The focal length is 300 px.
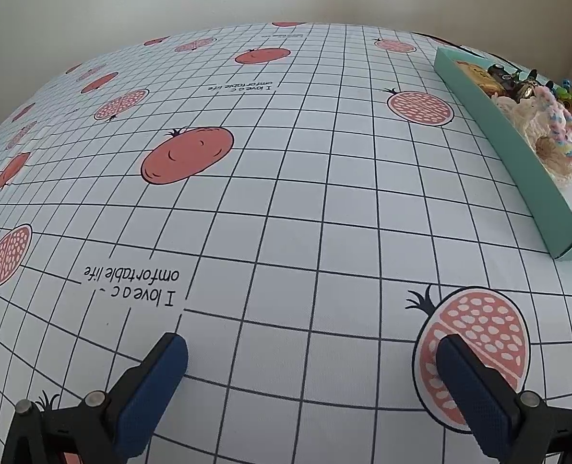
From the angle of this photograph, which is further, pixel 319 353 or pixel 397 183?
pixel 397 183

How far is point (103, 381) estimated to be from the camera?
0.10m

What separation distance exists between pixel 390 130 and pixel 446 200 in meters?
0.08

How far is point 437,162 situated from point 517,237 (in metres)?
0.07

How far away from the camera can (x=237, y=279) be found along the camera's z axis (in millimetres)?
133

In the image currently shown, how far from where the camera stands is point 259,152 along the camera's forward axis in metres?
0.19

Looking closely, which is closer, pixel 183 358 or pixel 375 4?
pixel 183 358

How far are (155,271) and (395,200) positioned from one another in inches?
5.29

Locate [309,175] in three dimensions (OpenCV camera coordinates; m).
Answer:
(0.014, -0.034, 0.174)

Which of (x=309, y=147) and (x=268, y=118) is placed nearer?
(x=309, y=147)

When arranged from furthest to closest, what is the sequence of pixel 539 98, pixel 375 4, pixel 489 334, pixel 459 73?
pixel 375 4
pixel 459 73
pixel 539 98
pixel 489 334

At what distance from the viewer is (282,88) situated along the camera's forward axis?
0.26 meters

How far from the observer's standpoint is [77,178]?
0.20m

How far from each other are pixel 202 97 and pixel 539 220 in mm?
298

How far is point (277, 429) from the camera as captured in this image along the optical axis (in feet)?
0.30

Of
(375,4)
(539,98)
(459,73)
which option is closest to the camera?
(539,98)

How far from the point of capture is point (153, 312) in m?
0.12

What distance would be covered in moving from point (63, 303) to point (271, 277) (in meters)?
0.12

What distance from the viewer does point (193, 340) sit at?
11.6 centimetres

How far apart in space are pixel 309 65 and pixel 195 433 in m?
0.34

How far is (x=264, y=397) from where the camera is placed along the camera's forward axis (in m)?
0.10

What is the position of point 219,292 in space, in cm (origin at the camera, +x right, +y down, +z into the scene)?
(-3.0, 2.7, 12.9)

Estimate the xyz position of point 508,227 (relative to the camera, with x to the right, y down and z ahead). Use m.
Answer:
(0.133, -0.005, 0.140)
